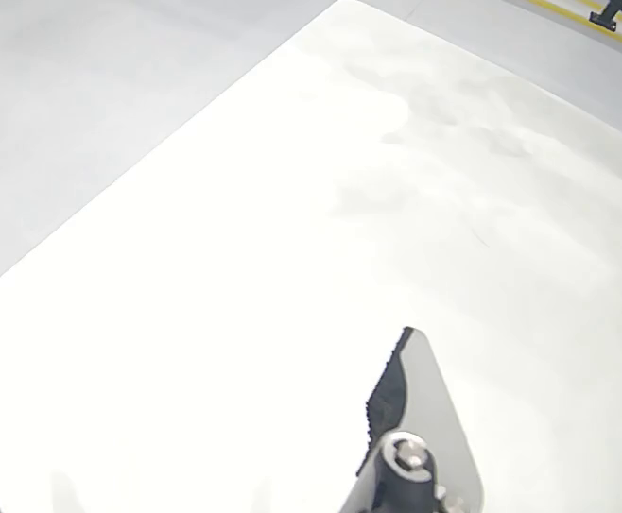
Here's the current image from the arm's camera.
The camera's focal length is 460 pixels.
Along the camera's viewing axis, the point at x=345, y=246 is 0.419 m out.
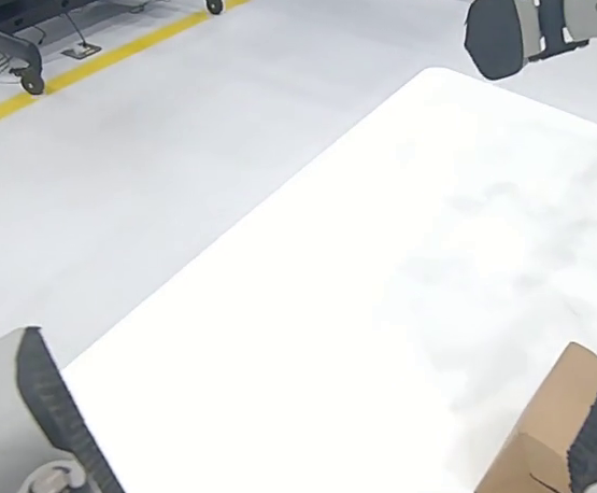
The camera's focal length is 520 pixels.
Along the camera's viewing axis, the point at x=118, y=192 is 1.569 m out.
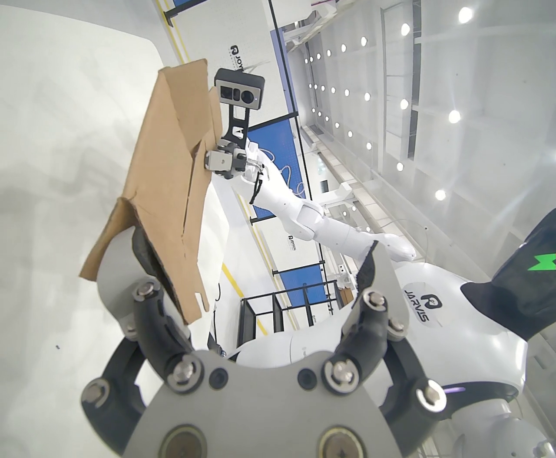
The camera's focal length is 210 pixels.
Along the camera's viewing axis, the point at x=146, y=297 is 0.075 m out.
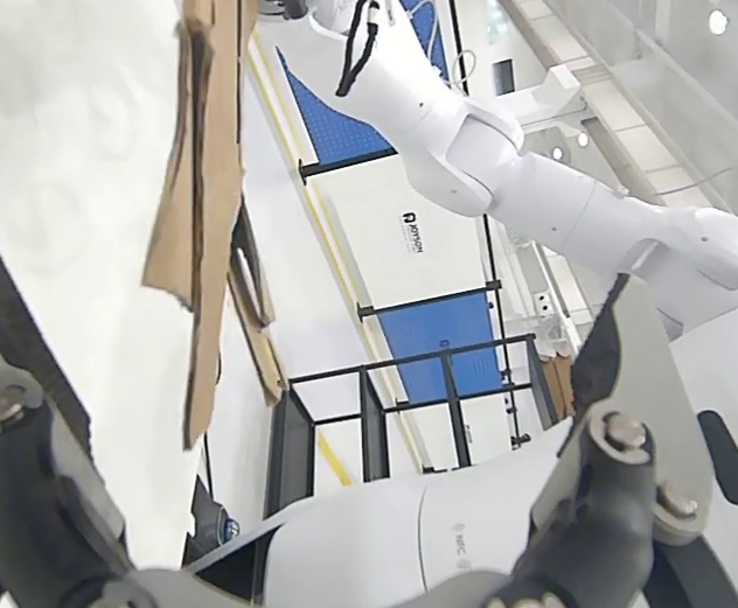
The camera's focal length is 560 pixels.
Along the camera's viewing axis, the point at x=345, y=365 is 3.574 m out.
